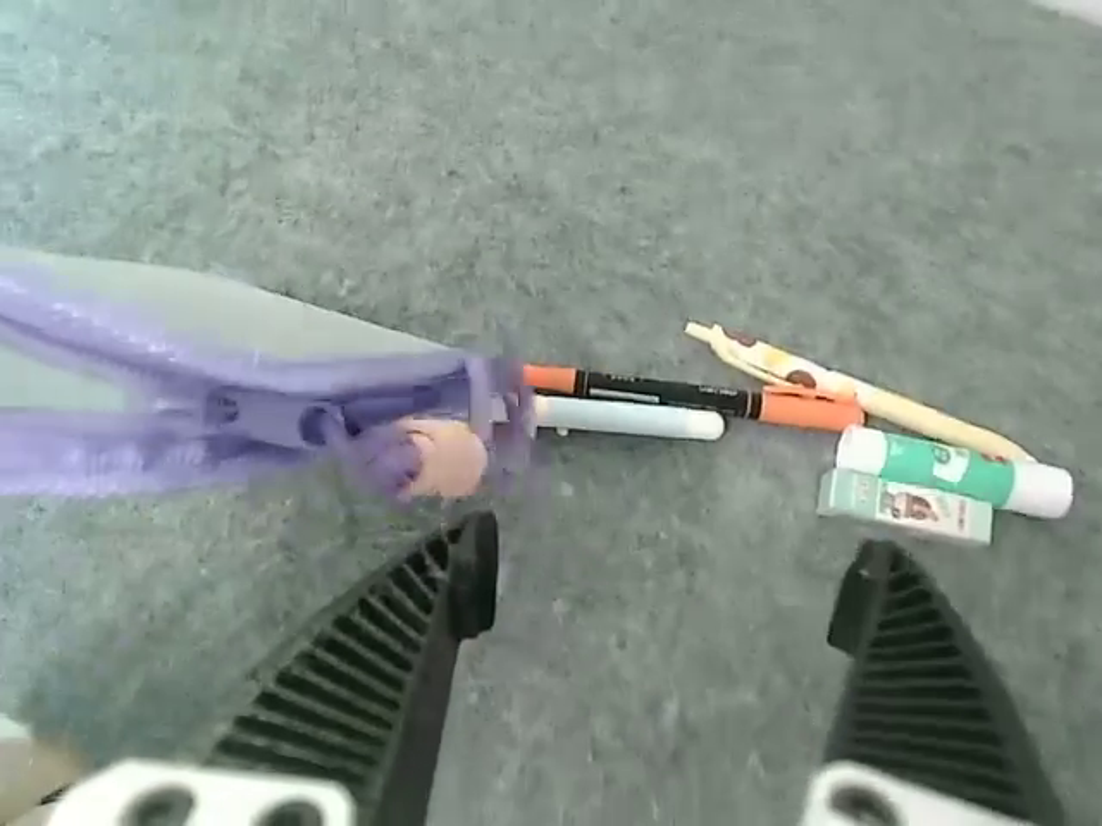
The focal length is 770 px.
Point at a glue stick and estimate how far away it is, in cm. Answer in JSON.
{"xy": [1030, 489], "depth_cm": 28.8}
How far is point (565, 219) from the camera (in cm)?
34.1
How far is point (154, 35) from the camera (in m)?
0.39
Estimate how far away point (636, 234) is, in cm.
33.9
